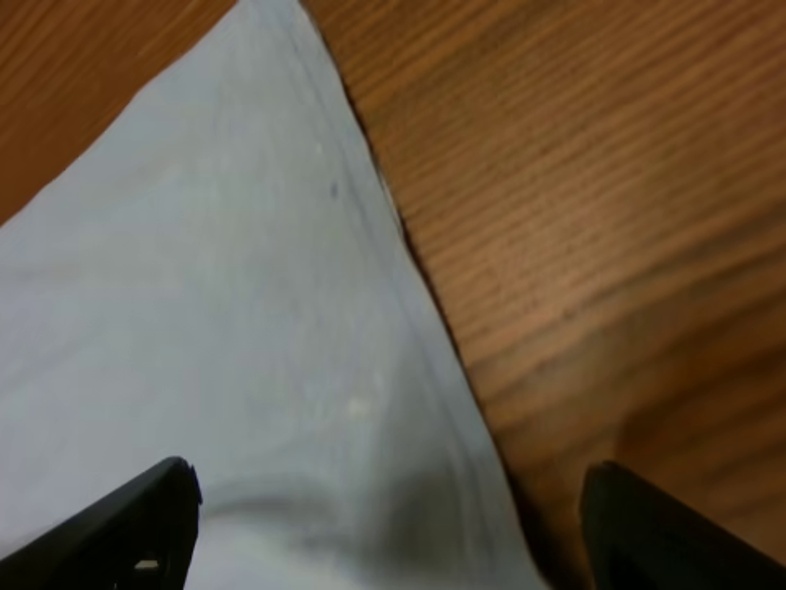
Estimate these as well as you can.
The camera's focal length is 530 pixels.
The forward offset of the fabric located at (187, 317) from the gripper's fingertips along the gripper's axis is 11 centimetres.
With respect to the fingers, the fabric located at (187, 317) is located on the left.
